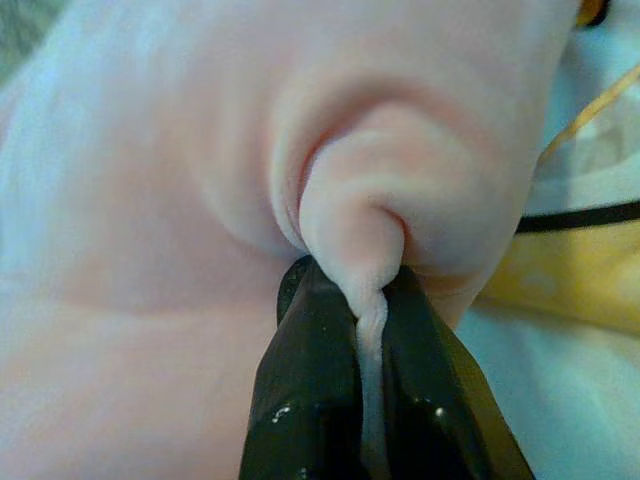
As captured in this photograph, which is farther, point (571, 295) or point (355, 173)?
point (571, 295)

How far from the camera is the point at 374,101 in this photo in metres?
0.07

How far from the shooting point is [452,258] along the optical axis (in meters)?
0.08

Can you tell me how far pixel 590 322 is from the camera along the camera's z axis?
13.7cm

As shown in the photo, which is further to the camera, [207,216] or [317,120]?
[207,216]

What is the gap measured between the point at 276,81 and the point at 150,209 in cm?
5.2

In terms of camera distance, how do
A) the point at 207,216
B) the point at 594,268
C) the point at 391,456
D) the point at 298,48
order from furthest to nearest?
the point at 594,268 > the point at 207,216 > the point at 298,48 > the point at 391,456

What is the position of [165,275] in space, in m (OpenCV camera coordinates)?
(-0.043, 0.011, 0.115)

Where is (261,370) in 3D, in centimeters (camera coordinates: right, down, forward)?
(-0.9, 2.1, 6.4)

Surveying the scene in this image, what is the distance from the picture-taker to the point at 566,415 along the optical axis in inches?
5.23

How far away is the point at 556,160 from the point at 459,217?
3.75 inches

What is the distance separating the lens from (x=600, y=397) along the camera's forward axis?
0.427 feet

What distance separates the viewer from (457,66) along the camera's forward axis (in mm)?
77

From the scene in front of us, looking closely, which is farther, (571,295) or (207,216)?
(571,295)

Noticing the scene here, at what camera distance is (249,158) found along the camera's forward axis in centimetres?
8.9

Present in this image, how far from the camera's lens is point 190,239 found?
0.11 m

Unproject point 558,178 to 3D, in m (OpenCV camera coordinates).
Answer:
(0.083, -0.020, 0.140)

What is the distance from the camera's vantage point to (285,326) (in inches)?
2.64

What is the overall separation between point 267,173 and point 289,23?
0.03 metres

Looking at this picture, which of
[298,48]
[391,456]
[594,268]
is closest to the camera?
[391,456]

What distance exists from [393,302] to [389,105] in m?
0.04

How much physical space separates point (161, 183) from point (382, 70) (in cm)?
6.6
